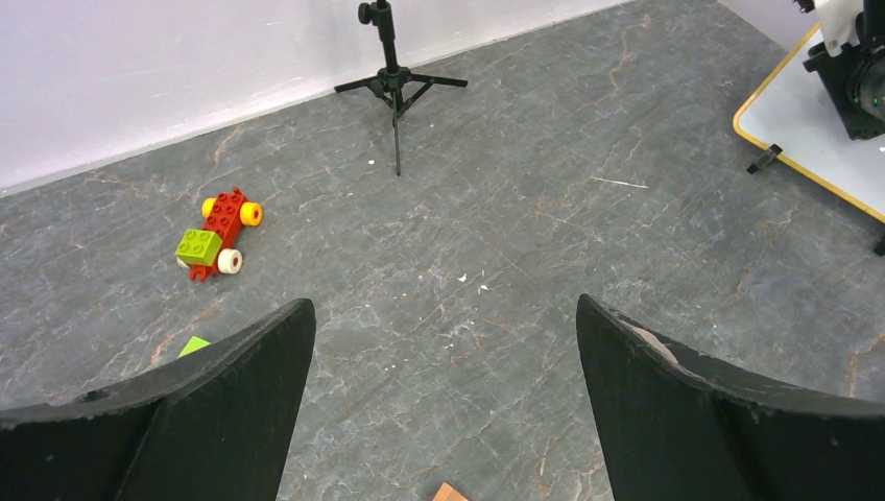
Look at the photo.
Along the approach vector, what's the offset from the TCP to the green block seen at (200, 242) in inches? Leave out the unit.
8.8
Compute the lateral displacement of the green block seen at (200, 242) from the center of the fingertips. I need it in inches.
left by 10.0
